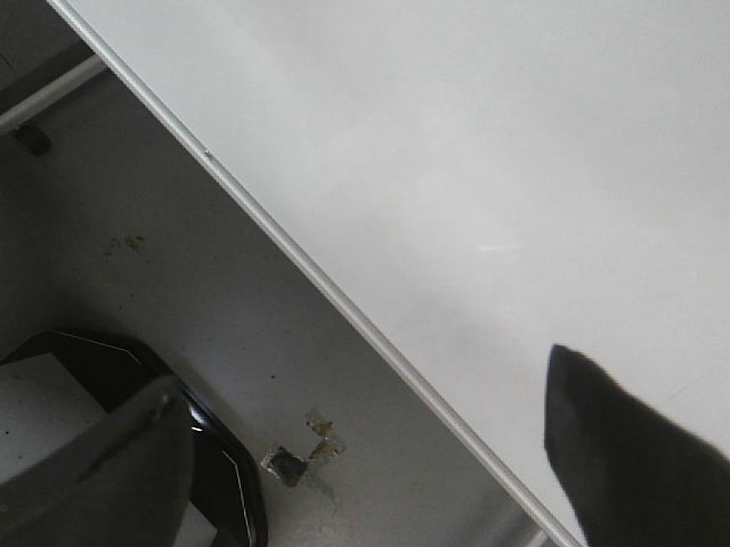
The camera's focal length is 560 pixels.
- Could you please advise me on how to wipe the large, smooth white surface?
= Wipe it gently with a soft cloth, keeping the hard gripper fingers from scraping it.
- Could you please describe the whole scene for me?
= A large, smooth white surface with a thin edge strip fills the upper right, above a grey floor with a few marks and scraps on it. A shiny black-edged object sits at the lower left, and part of a metal support shows at the upper left. Two dark, blurry gripper fingers reach in at the bottom.
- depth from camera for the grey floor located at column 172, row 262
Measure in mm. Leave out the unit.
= 1115
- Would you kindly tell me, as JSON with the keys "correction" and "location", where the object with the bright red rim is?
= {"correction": "the rim is black, not red", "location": "lower left of the photo"}
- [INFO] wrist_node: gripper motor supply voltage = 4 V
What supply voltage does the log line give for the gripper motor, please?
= The log line gives a gripper motor supply voltage of 4 V.
